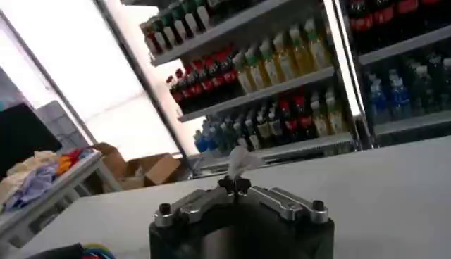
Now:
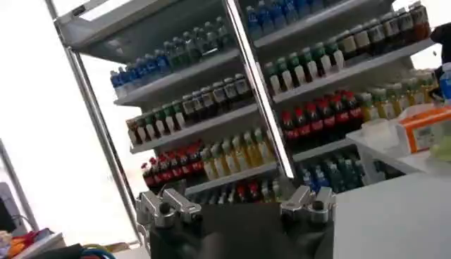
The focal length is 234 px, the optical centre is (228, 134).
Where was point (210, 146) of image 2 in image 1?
[244, 49]
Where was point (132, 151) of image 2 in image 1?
[154, 63]
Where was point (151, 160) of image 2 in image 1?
[177, 72]
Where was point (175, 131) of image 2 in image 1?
[199, 33]
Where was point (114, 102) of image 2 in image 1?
[121, 1]
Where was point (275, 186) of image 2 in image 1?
[329, 98]
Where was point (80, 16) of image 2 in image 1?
out of view
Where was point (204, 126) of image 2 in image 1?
[235, 22]
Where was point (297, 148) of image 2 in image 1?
[367, 44]
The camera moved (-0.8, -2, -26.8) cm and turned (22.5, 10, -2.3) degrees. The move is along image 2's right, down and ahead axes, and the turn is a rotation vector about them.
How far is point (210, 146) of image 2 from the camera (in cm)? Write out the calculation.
Same point in image 1: (244, 49)
Lens distortion: small
Without the rotation = (244, 49) rotated by (-22.5, -10, 2.3) degrees = (204, 144)
Disparity in x = 204 − 210 = -6 px, too small to triangulate
Estimated depth ≈ 153.8 cm
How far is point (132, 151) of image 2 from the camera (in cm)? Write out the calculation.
Same point in image 1: (154, 63)
Lens distortion: small
Without the rotation = (154, 63) rotated by (-22.5, -10, 2.3) degrees = (111, 152)
Disparity in x = 111 − 132 = -21 px
Pixels from centre = 111 − 228 = -117 px
Depth = (focal length × move right − pixels from centre × move ahead) ÷ disparity = (234 × (-0.8) − (-117) × (-26.8)) ÷ (-21) = (-187.2 − 3135.6) ÷ (-21) = -3322.8 ÷ (-21) = 158.2 cm
